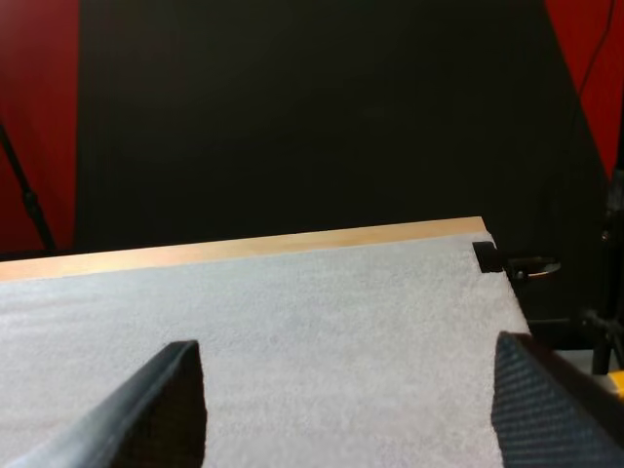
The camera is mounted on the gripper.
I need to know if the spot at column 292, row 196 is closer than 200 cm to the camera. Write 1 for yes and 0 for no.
1

